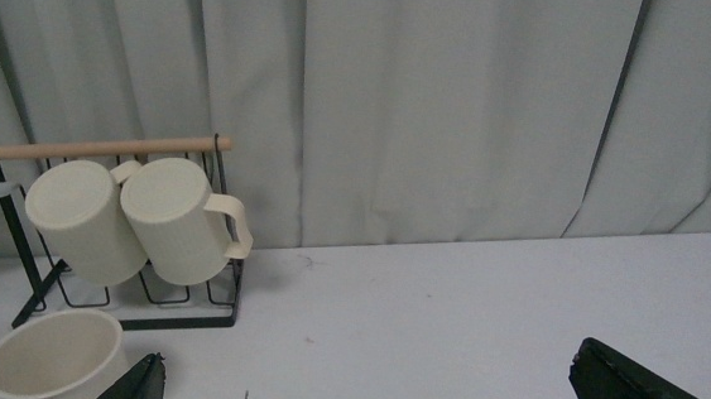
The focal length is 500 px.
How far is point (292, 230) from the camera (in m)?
0.61
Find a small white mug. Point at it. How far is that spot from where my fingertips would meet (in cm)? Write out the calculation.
Where the fingertips would meet: pixel (346, 357), depth ≈ 10.0 cm
Small white mug: pixel (72, 201), depth ≈ 41.5 cm
Forward = object depth - fingertip depth = 41.5 - 10.0 = 31.5 cm
Right of the fingertips ≈ -20.2 cm
Down from the fingertips ≈ -5.8 cm
Straight-line distance = √(forward² + right² + down²) = √(31.5² + (-20.2)² + (-5.8)²) = 37.9 cm
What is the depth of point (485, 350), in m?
0.47
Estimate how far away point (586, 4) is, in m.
0.46
